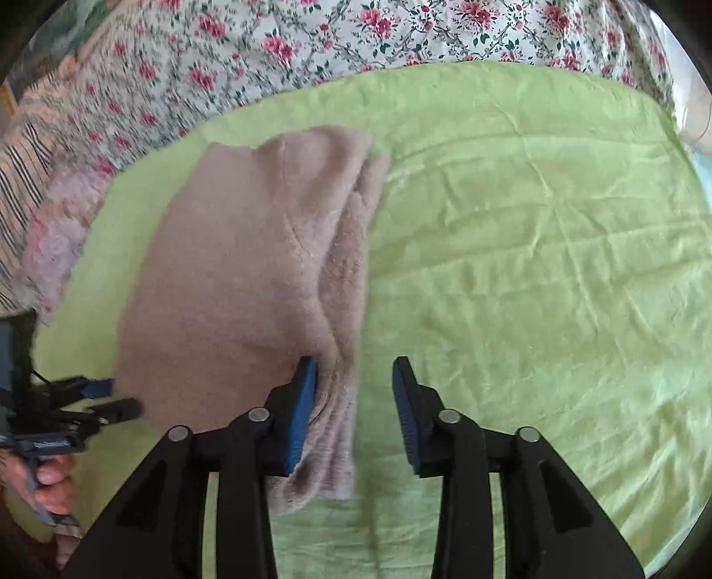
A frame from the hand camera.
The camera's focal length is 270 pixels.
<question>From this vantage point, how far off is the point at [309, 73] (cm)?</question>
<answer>30.2 cm</answer>
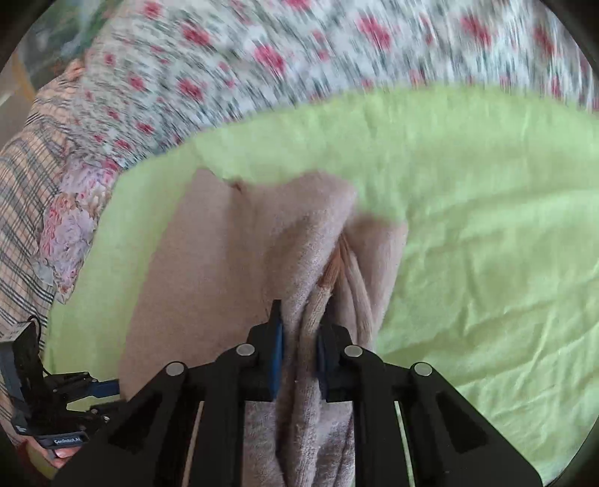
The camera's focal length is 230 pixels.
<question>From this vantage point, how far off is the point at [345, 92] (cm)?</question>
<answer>24.8 cm</answer>
